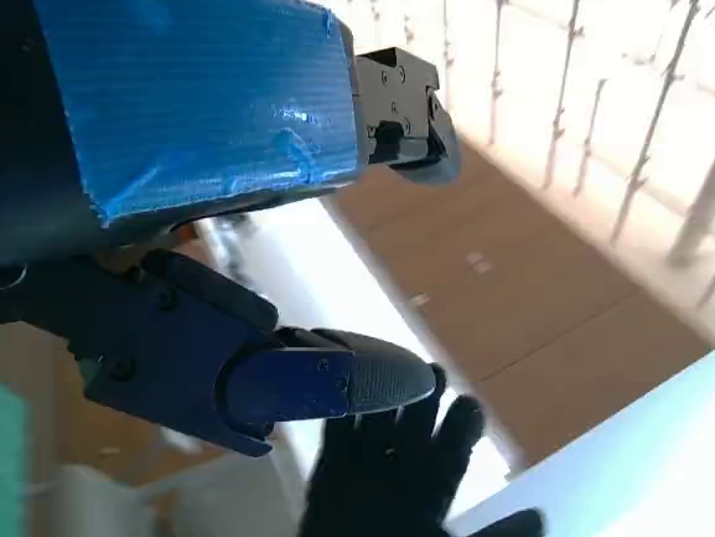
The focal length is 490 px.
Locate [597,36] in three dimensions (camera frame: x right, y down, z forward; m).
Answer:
(1.285, -1.239, 2.548)

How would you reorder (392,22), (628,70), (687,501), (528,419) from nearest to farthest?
(687,501)
(528,419)
(628,70)
(392,22)

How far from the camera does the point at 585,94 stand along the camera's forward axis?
2.760m

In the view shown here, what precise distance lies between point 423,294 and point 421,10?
2269 mm

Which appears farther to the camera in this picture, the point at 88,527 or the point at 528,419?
the point at 528,419

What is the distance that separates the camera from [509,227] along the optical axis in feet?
7.863

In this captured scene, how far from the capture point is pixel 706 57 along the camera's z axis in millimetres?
2163

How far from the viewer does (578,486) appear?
852 millimetres

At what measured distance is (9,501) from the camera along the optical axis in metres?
0.451

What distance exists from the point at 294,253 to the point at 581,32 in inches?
78.45

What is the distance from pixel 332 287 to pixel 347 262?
0.176m

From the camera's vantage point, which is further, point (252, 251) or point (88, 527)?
point (252, 251)

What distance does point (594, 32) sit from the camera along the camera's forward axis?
2.556 m

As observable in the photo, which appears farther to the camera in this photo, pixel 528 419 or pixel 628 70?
pixel 628 70

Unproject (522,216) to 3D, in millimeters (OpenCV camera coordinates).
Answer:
(831, -262, 2434)

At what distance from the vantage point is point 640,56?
7.881 ft

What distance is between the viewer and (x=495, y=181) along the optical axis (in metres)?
2.623

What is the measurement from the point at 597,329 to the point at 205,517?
1609mm

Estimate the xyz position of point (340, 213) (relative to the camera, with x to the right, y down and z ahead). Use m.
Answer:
(-0.093, -0.296, 2.648)

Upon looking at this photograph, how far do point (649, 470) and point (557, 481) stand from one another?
16.4 cm

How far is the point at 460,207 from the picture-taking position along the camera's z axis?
2.534m

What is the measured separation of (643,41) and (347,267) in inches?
73.34

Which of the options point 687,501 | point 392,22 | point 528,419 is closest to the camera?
point 687,501
